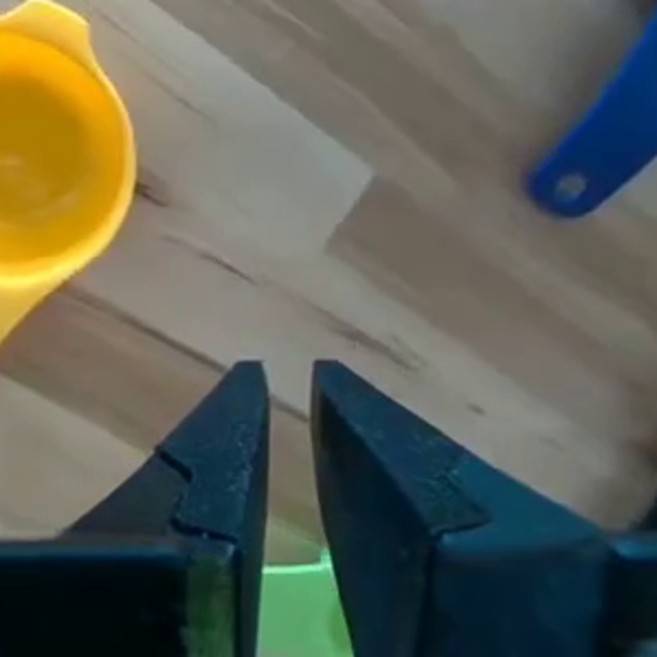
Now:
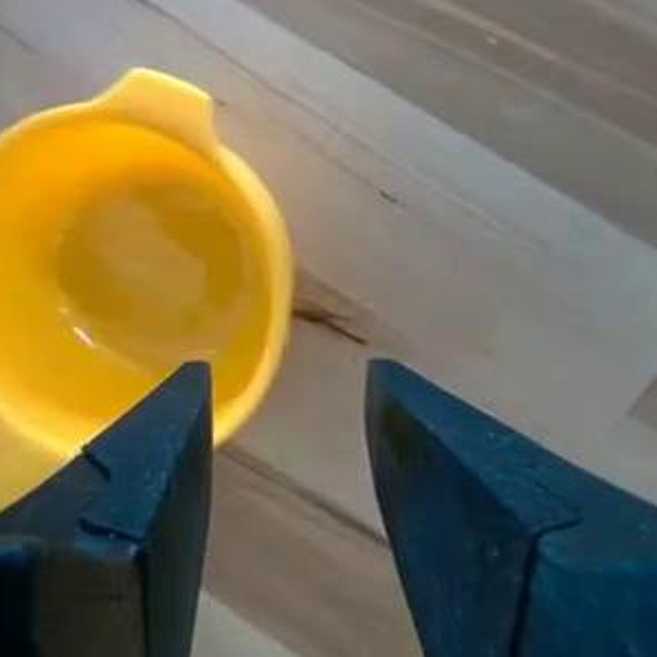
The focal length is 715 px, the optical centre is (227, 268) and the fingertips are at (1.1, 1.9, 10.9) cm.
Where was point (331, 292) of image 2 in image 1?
[143, 170]
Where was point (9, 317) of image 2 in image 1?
out of view
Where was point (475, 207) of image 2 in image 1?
[239, 113]
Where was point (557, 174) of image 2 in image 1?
[288, 94]
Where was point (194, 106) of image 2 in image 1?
[77, 29]
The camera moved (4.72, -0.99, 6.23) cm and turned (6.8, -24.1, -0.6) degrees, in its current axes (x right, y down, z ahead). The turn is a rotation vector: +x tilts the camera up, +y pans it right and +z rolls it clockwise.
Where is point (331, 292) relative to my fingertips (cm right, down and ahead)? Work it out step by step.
Match in image 1: (143, 170)
Lens distortion: small
With the camera's turn undone = (143, 170) rotated by (-6.8, 24.1, 0.6) degrees = (451, 255)
Parallax in x = 451 - 331 = 120 px
Pixels from centre = 451 - 227 = 224 px
Depth = (focal length * move right - pixels from centre * move ahead) / parallax = (715 * 4.72 - 224 * 6.23) / 120 = (3374.8 - 1395.52) / 120 = 1979.28 / 120 = 16.5 cm
Right of the camera = (x - centre x) * depth / focal length = (331 - 227) * 16.5 / 715 = 2.4 cm
Down from the camera = (y - centre y) * depth / focal length = (292 - 268) * 16.5 / 715 = 0.6 cm
From the fingertips = (right, down, depth) - fingertips = (2.4, 0.6, 16.5) - (1.1, 1.9, 10.9) = (1.3, -1.3, 5.6) cm
Between the fingers? no
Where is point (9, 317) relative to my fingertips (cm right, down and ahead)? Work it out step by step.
Match in image 1: out of view, so can't triangulate
Depth by eye ≈ 15.5 cm
Right of the camera = (x - centre x) * depth / focal length = (9 - 227) * 15.5 / 715 = -4.7 cm
Down from the camera = (y - centre y) * depth / focal length = (317 - 268) * 15.5 / 715 = 1.1 cm
From the fingertips = (right, down, depth) - fingertips = (-4.7, 1.1, 15.5) - (1.1, 1.9, 10.9) = (-5.8, -0.8, 4.6) cm
Between the fingers? no
